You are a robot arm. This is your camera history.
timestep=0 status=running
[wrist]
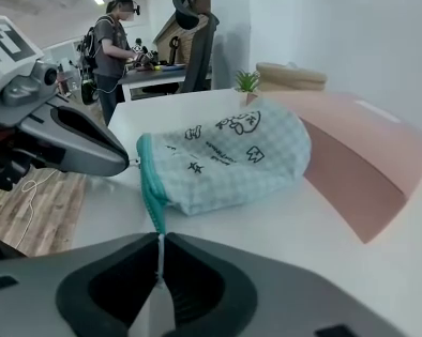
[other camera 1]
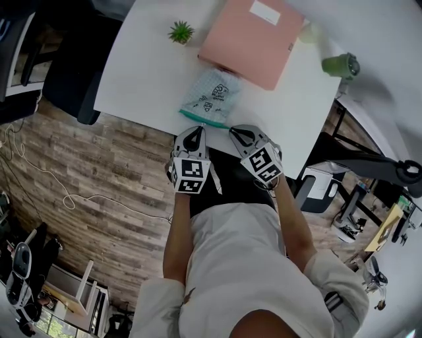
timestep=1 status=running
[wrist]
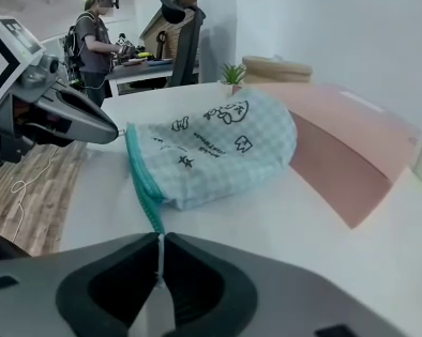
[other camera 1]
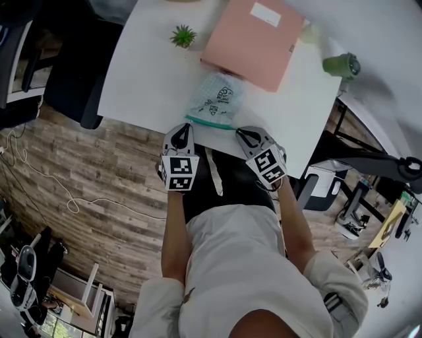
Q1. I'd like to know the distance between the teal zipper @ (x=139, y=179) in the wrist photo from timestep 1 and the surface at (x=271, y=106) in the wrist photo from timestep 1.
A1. Close to 0.138m.

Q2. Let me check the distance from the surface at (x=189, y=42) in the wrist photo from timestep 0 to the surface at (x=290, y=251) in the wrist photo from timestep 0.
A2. Roughly 2.456m.

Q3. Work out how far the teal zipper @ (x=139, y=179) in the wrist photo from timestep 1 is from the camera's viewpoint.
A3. That's 0.133m.

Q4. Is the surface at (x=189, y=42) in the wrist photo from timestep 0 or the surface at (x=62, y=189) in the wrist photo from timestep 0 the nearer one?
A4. The surface at (x=62, y=189) in the wrist photo from timestep 0 is closer.

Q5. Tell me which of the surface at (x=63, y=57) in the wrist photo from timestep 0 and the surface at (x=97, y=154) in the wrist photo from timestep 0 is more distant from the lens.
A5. That would be the surface at (x=63, y=57) in the wrist photo from timestep 0.

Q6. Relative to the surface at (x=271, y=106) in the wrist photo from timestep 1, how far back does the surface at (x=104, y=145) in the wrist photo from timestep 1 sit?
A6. 0.058m farther.

